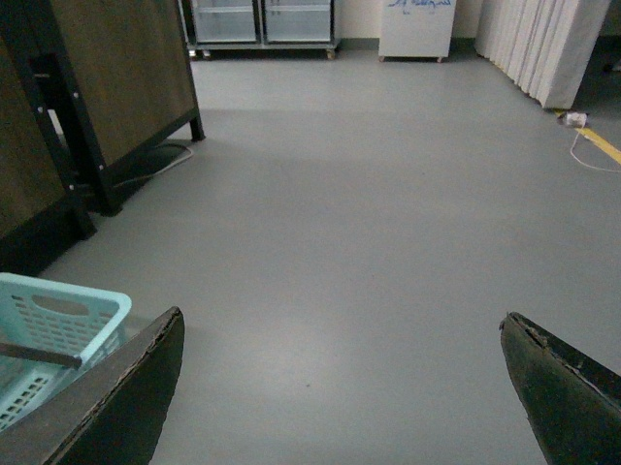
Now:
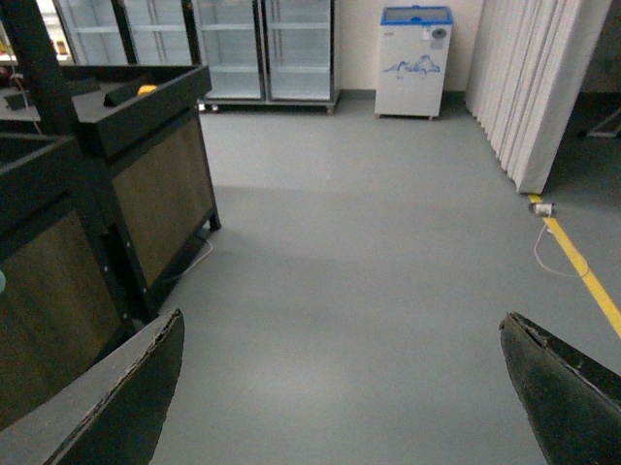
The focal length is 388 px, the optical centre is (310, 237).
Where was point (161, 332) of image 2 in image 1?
on the gripper
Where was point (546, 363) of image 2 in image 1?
on the gripper
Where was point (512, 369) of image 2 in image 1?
on the gripper
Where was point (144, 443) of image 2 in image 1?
on the gripper
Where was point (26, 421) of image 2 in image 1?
on the gripper
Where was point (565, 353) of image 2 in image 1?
on the gripper
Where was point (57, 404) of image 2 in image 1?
on the gripper
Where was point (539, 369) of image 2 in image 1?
on the gripper
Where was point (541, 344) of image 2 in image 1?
on the gripper
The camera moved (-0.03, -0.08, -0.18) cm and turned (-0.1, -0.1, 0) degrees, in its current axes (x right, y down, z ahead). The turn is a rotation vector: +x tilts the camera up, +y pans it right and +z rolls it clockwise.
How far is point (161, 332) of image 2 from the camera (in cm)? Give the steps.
Match in image 1: it moves with the camera, so can't triangulate
Depth by eye ~ 8.6 cm
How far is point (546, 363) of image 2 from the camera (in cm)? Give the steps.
Match in image 1: it moves with the camera, so can't triangulate
Depth by eye ~ 8.2 cm
